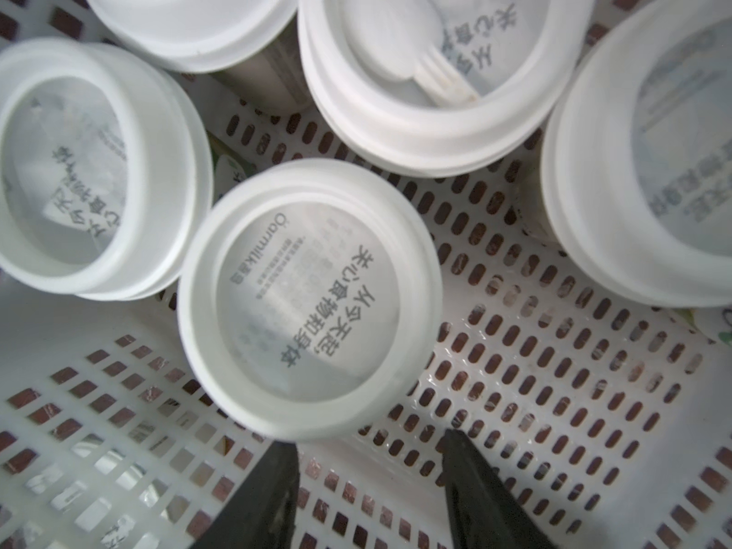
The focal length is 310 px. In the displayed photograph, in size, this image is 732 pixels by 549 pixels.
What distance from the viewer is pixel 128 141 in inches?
3.08

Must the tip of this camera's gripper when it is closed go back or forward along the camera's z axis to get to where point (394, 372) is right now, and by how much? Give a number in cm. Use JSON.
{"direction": "back", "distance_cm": 1.9}

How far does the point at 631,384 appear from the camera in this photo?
0.484 feet

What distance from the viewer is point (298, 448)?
160mm

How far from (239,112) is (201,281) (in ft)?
0.357

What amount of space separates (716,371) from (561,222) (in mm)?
137

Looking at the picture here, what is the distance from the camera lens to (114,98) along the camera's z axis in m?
0.080

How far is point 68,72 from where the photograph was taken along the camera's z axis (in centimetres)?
8.5

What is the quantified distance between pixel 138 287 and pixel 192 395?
0.271 feet

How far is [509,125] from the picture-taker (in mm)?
73

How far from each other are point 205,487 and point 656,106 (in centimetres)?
18.8

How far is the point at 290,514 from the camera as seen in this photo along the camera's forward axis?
0.087m

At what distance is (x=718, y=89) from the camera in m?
0.069

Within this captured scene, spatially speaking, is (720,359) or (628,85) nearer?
(628,85)

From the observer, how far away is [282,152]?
0.158 metres

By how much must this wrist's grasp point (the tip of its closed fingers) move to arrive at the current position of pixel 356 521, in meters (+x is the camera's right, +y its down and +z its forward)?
(-0.006, 0.058, 0.050)

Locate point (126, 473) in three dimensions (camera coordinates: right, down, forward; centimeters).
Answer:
(-9.2, 7.2, 12.1)

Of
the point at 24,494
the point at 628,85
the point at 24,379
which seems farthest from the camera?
the point at 24,379

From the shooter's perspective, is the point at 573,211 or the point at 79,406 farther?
the point at 79,406

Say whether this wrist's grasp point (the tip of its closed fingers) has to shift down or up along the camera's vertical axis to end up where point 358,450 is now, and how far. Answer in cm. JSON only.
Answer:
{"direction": "down", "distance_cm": 4.0}

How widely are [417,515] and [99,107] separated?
20.6cm

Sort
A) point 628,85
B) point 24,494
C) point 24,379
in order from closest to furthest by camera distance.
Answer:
point 628,85 → point 24,494 → point 24,379

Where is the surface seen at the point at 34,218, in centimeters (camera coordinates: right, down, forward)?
(-10.3, -1.6, 9.6)

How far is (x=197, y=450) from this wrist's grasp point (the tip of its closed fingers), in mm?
90

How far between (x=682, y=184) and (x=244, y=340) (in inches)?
4.62

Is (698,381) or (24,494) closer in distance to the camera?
(24,494)

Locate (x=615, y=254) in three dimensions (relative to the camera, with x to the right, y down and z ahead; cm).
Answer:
(6.0, -0.5, 7.4)
